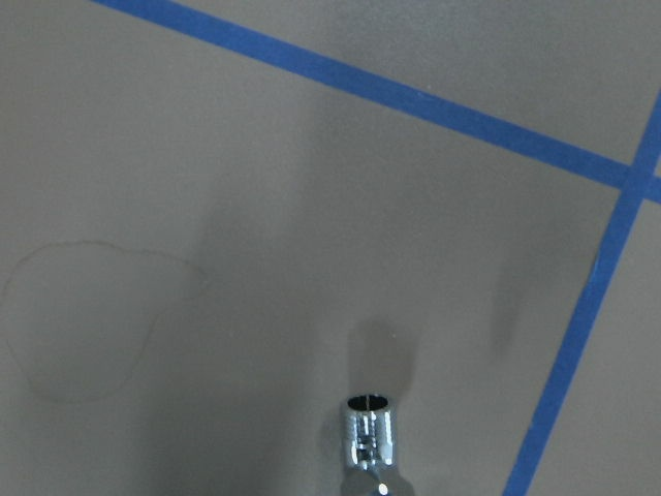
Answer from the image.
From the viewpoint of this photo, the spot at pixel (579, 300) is 0.198 m away.
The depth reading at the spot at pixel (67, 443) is 0.199 m.
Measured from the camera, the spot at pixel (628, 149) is 0.191 m away.
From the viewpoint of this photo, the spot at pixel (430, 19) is 0.184 m away.
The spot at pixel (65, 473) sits 0.200 m from the camera.
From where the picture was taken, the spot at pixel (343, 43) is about 0.185 m away.
